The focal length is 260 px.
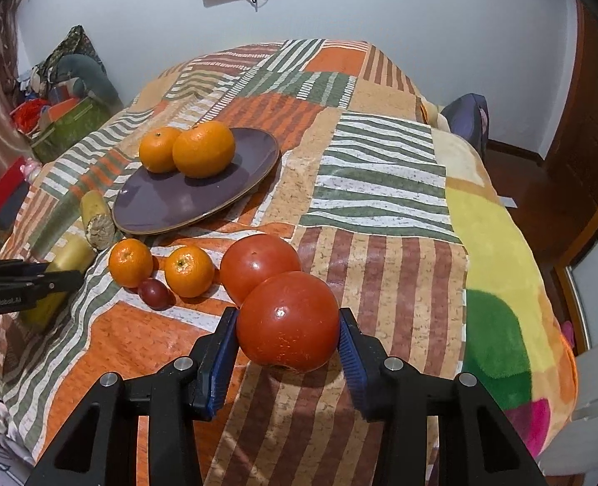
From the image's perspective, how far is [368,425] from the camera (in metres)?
0.111

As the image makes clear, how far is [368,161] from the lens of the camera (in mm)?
247

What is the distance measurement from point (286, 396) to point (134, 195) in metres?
0.259

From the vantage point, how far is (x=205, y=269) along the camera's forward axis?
15.5 centimetres

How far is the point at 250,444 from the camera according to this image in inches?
4.04

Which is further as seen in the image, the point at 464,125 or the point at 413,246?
the point at 464,125

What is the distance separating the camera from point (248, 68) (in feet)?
1.587

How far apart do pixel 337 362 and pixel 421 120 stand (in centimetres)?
42.9

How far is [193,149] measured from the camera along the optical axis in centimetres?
22.1

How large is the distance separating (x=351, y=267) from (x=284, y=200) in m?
0.093

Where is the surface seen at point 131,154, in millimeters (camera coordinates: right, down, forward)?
(-274, -151, 344)

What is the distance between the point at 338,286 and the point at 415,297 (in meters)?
0.052

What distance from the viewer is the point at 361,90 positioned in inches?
15.53

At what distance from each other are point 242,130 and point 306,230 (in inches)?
7.38

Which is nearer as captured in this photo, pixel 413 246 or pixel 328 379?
pixel 328 379

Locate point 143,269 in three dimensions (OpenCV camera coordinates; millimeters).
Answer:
(-114, 19, 164)

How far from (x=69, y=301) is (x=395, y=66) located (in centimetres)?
73.8

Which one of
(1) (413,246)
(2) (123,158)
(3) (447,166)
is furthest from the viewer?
(2) (123,158)

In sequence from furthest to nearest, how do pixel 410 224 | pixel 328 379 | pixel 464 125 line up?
pixel 464 125 > pixel 410 224 > pixel 328 379

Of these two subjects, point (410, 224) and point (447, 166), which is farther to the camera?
point (447, 166)

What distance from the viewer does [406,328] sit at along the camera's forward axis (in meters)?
0.141

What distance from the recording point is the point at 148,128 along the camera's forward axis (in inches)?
14.81

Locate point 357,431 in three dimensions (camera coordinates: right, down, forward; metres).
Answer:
(0.034, 0.101, 0.109)
